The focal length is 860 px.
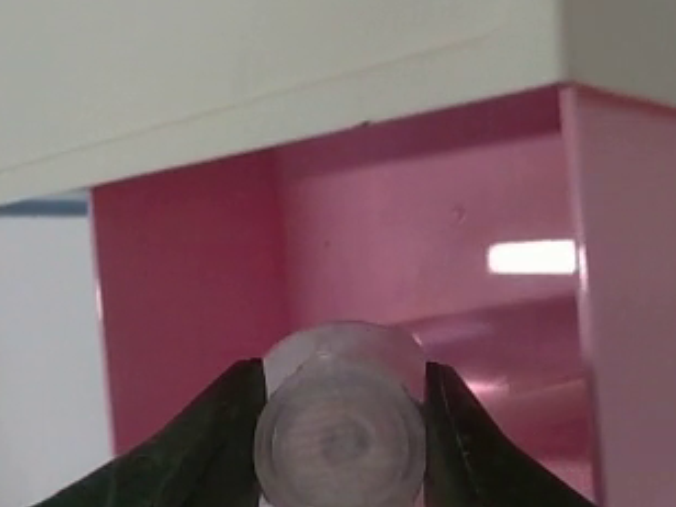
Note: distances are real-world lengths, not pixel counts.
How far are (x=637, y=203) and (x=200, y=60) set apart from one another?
0.099 meters

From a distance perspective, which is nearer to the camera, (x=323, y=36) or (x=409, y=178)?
(x=323, y=36)

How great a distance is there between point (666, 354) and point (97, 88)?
0.496 ft

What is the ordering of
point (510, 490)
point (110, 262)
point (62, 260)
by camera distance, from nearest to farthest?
point (510, 490), point (110, 262), point (62, 260)

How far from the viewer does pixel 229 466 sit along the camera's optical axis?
0.380 feet

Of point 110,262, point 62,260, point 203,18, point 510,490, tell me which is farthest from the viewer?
point 62,260

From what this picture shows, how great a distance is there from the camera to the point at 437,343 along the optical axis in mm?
242

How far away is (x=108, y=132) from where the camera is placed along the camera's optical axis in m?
0.220

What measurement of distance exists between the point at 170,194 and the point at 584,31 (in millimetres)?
151

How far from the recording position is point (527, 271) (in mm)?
222

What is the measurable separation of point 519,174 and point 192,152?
0.085m

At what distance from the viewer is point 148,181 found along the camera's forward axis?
25.1cm

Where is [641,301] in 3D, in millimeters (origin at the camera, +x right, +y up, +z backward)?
(55, -9, -154)

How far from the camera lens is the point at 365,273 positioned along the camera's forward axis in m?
0.261

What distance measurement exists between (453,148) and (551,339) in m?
0.059

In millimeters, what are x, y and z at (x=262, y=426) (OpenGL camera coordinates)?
(-12, -27, -135)

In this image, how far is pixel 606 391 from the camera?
0.474 feet

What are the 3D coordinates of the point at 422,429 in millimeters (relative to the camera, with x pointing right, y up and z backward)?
(13, -28, -135)

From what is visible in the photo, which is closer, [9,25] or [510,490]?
[510,490]

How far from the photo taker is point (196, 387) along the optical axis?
0.851 ft

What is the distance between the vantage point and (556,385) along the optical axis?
215 millimetres

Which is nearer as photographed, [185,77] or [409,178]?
[185,77]
